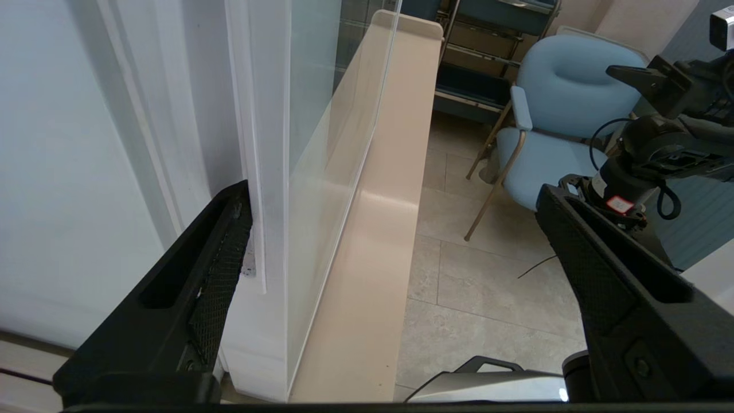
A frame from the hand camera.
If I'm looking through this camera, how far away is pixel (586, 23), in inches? about 76.5 in
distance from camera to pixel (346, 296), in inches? about 14.4 in
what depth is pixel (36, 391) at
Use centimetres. about 25.0 cm
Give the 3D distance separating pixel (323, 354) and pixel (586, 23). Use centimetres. about 228.8 cm
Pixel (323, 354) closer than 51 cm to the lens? yes
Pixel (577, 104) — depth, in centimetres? about 150.0 cm
